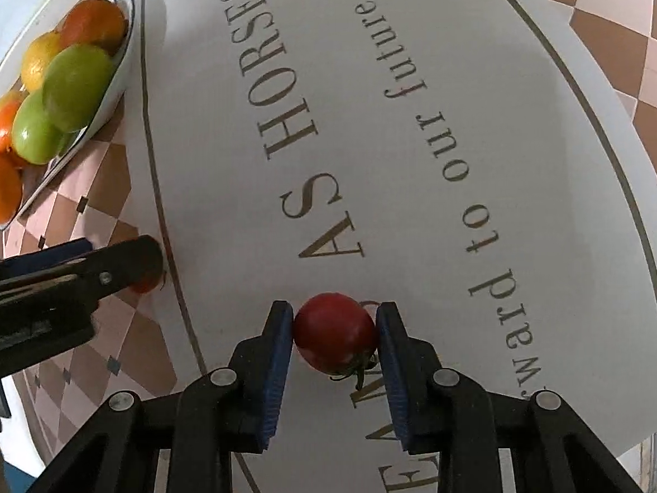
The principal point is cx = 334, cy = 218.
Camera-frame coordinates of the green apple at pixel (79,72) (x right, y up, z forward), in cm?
(-15.8, 9.4, 15.6)
